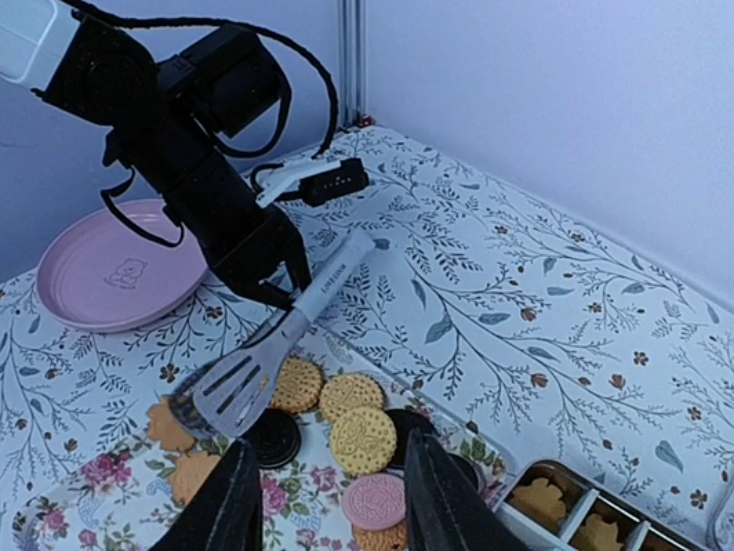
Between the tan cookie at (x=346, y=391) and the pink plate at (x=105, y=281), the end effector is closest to the tan cookie.
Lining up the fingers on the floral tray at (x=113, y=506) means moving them 149 mm to the left and 207 mm down.
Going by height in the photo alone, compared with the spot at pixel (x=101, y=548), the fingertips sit higher.
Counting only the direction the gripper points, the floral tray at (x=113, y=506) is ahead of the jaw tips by 90 mm.
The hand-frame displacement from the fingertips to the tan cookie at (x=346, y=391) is 15 mm to the right, 171 mm down and 183 mm forward.
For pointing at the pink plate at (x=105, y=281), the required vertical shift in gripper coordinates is down.
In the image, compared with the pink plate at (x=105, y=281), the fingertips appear lower.
